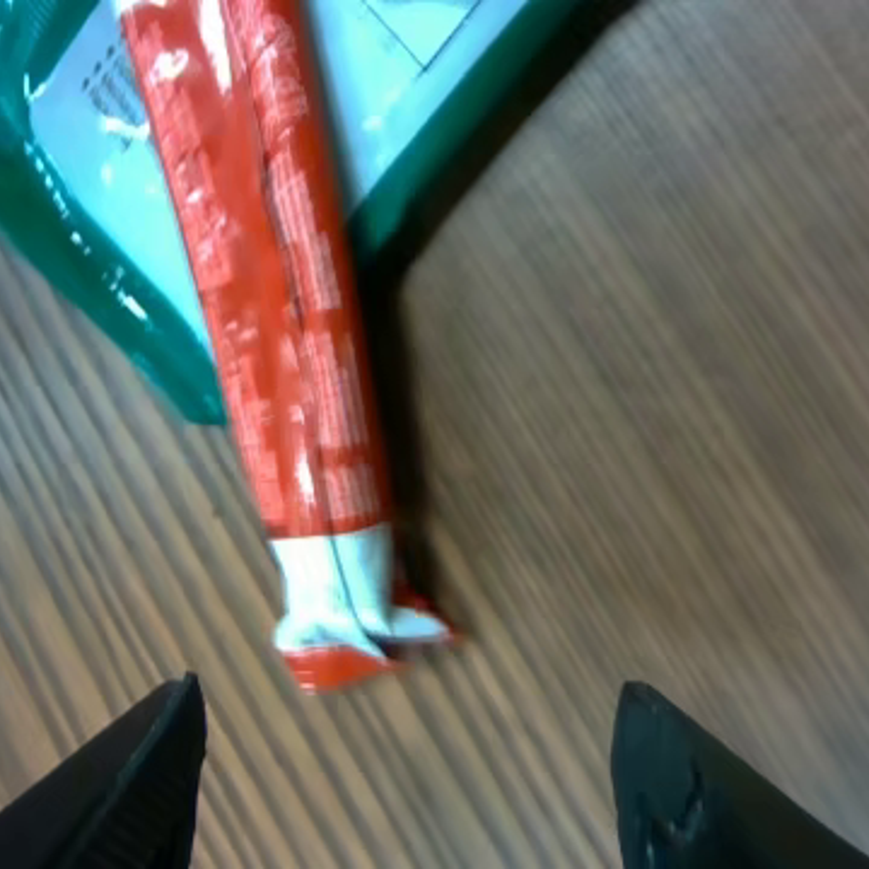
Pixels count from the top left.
Relative to the gripper, how far over to the left or right is the red stick packet at (218, 49)?
Left by 29 mm
Measure how far the red stick packet at (218, 49) sits above or below the gripper's centerline in the wrist view.
Up by 75 mm
How far in front of the end effector tip, along its axis, is the red stick packet at (218, 49)?
58 mm
